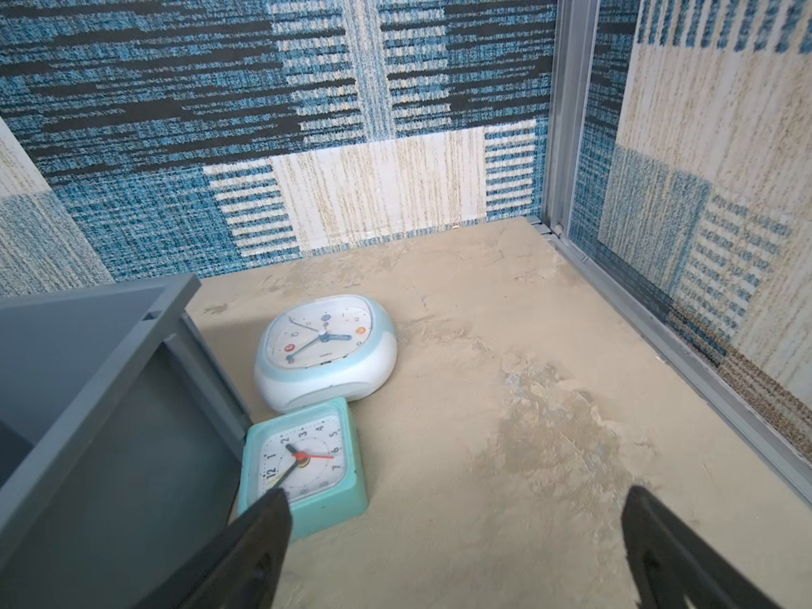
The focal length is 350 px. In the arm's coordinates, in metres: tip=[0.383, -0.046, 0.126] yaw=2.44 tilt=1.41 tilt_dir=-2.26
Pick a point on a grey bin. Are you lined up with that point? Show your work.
Grey bin: pixel (105, 417)
Where the gripper would land, going straight down: below the picture
Offset right in the picture ≈ -0.137 m
Offset up in the picture ≈ 0.038 m
Picture right, in the arm's axes = (cos(yaw), sin(yaw)) = (cos(2.44), sin(2.44)) = (-0.764, 0.645)
Picture up, in the arm's axes = (-sin(yaw), cos(yaw)) = (-0.645, -0.764)
Move = offset right × picture right + offset up × picture up = -0.137 × (-0.764, 0.645) + 0.038 × (-0.645, -0.764) = (0.080, -0.117) m
Target = tip + move = (0.383, -0.046) + (0.080, -0.117) = (0.463, -0.163) m
Distance to move = √(0.080² + (-0.117)²) = 0.142 m
Lined up (within 0.02 m)? 0.142 ≥ 0.02, so no
